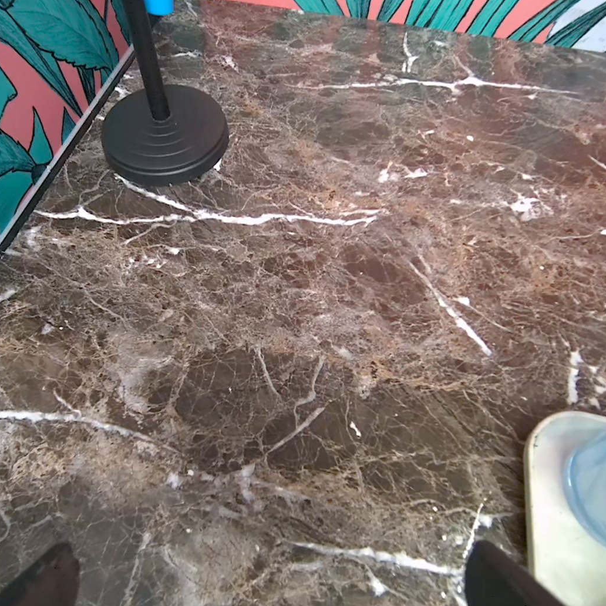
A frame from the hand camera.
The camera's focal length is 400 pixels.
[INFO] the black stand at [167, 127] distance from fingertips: 34.7 cm
